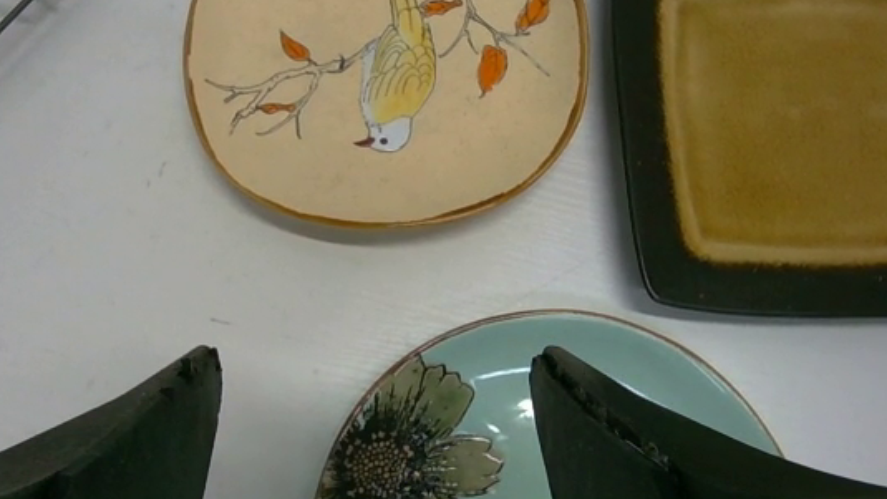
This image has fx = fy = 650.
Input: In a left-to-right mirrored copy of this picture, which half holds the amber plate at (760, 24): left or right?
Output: left
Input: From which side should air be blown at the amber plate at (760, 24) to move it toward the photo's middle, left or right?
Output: right
